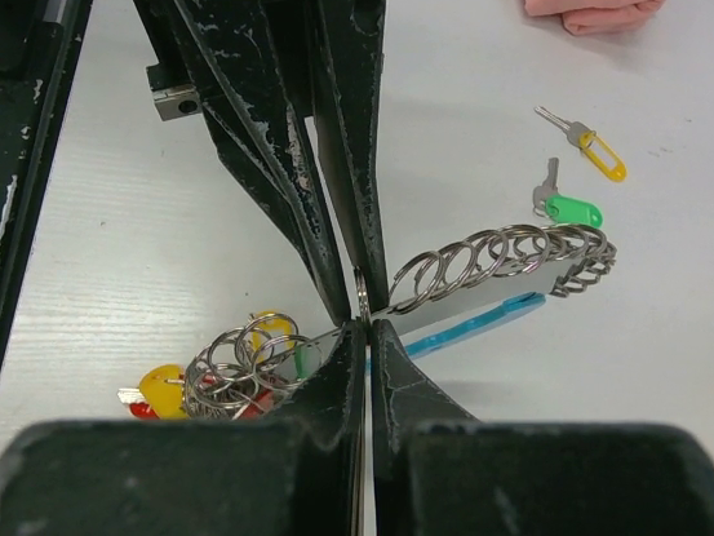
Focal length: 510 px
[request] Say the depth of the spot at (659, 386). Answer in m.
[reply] 0.330
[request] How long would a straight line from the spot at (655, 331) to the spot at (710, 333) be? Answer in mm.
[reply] 49
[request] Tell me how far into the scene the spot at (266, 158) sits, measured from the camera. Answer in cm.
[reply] 12.6
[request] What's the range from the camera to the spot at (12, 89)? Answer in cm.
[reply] 30.9
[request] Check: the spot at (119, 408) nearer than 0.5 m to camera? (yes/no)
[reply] Yes.
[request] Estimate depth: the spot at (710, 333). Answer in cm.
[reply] 35.6
